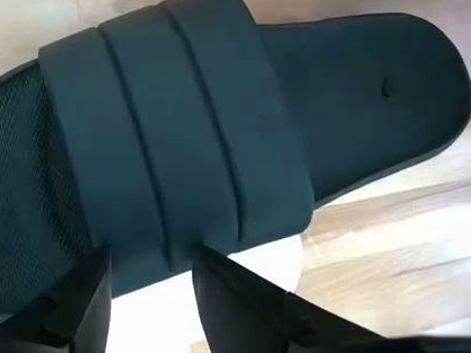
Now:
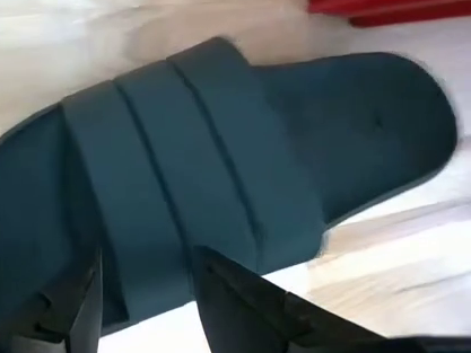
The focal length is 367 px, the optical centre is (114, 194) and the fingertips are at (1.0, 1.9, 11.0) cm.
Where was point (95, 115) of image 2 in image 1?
[73, 65]
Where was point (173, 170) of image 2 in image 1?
[155, 128]
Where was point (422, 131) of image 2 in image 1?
[435, 100]
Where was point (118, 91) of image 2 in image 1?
[100, 39]
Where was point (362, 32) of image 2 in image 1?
out of view
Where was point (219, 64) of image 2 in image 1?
[217, 11]
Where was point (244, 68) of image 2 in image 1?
[245, 17]
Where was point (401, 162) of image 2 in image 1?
[406, 137]
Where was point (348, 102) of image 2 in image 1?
[356, 64]
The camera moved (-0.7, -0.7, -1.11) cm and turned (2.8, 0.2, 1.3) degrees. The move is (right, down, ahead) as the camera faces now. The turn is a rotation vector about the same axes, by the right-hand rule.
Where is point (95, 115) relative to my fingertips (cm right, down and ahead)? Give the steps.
Same point in image 1: (73, 65)
Lens distortion: small
Corrected for the turn = (73, 65) rotated by (-2.8, -0.2, -1.3) degrees = (70, 86)
Shift in y = 86 - 115 = -29 px
Pixels from centre = 86 - 194 = -108 px
Depth = (focal length · move down - pixels from centre · move ahead) / shift = (367 · (-0.7) - (-108) · (-1.11)) / (-29) = (-256.9 - 119.88) / (-29) = -376.78 / (-29) = 13.0 cm
Right of the camera = (x - centre x) · depth / focal length = (95 - 114) · 13.0 / 367 = -0.7 cm
Down from the camera = (y - centre y) · depth / focal length = (115 - 194) · 13.0 / 367 = -2.8 cm
Offset = (right, down, depth) - fingertips = (-0.7, -2.8, 13.0) - (1.0, 1.9, 11.0) = (-1.7, -4.7, 2.0) cm
Between the fingers? no
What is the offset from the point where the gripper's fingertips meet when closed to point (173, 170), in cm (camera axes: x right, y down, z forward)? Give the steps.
Same point in image 1: (155, 128)
Lens distortion: small
Corrected for the turn = (155, 128) rotated by (-2.8, -0.2, -1.3) degrees = (152, 145)
Shift in y = 145 - 170 = -25 px
Pixels from centre = 145 - 194 = -49 px
Depth = (focal length · move down - pixels from centre · move ahead) / shift = (367 · (-0.7) - (-49) · (-1.11)) / (-25) = (-256.9 - 54.39) / (-25) = -311.29 / (-25) = 12.5 cm
Right of the camera = (x - centre x) · depth / focal length = (173 - 114) · 12.5 / 367 = 2.0 cm
Down from the camera = (y - centre y) · depth / focal length = (170 - 194) · 12.5 / 367 = -0.8 cm
Offset = (right, down, depth) - fingertips = (2.0, -0.8, 12.5) - (1.0, 1.9, 11.0) = (1.0, -2.7, 1.5) cm
Between the fingers? no
